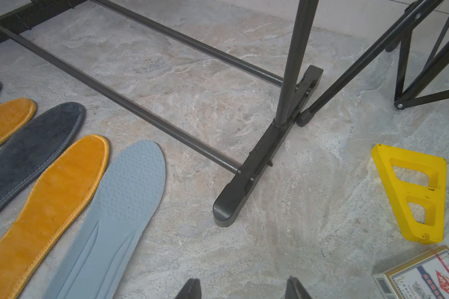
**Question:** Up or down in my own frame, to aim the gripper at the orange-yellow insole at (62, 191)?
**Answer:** down

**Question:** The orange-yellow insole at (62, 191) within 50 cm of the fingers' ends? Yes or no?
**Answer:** yes

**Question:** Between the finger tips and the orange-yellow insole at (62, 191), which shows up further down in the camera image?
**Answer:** the finger tips

